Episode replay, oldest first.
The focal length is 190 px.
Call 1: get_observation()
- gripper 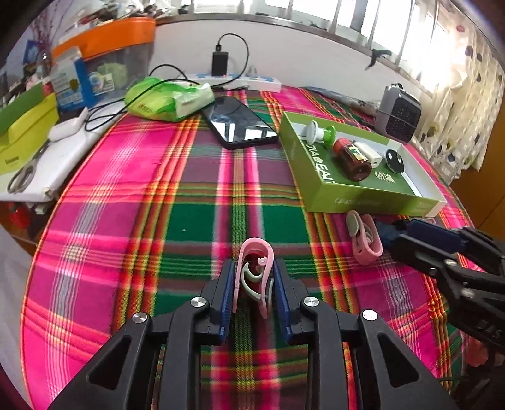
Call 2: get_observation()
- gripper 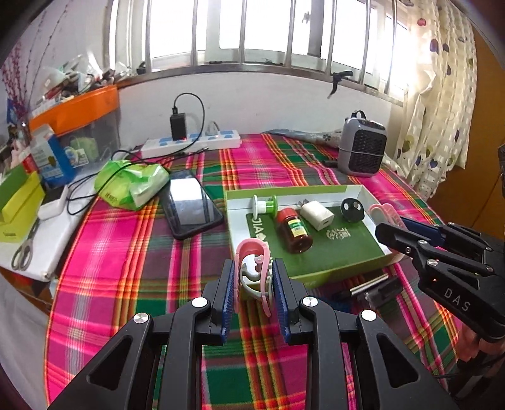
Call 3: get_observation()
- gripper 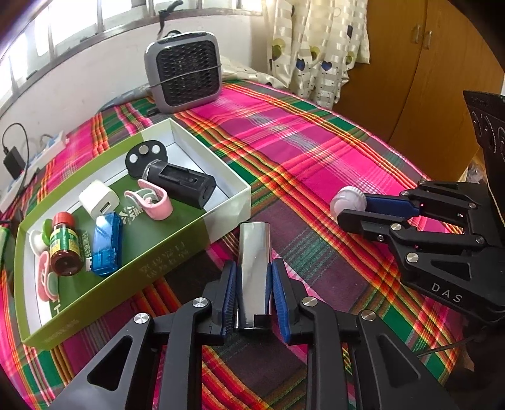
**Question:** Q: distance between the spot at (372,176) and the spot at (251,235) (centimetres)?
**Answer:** 16.0 cm

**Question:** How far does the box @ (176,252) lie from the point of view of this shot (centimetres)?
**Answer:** 11.3 cm

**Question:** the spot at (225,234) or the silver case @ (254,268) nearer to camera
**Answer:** The silver case @ (254,268)

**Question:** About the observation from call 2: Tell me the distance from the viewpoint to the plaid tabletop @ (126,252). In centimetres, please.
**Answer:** 21.9 cm

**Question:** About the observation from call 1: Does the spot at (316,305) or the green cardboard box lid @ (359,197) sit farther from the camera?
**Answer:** The green cardboard box lid @ (359,197)

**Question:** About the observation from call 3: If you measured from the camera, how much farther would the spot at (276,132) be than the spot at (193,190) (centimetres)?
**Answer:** 8.5 cm

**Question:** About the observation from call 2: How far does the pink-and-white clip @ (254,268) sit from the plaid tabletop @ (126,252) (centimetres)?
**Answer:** 19.6 cm

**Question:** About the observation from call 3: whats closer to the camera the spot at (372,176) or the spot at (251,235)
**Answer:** The spot at (251,235)

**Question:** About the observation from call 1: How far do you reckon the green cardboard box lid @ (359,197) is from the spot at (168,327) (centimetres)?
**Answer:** 17.0 cm

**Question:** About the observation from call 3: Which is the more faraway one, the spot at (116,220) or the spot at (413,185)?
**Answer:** The spot at (413,185)

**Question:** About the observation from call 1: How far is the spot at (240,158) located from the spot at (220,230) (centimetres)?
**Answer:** 9.4 cm

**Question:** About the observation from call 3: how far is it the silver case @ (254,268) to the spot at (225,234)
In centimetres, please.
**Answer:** 3.6 cm

